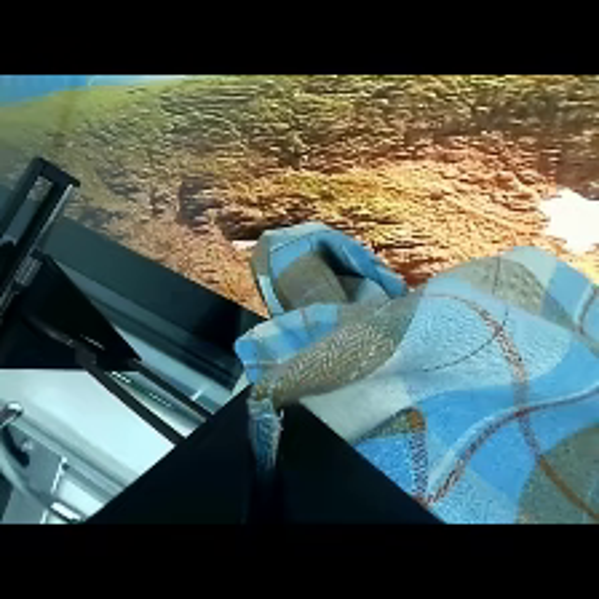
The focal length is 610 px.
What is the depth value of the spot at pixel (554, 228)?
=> The spot at pixel (554, 228) is at a depth of 15.0 in.
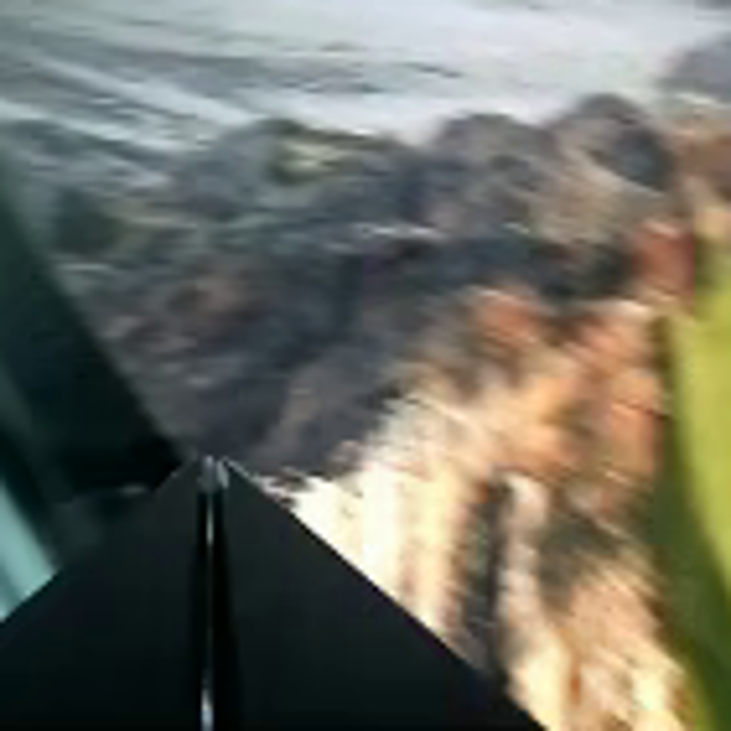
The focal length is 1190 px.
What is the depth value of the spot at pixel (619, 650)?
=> The spot at pixel (619, 650) is at a depth of 16.8 in.
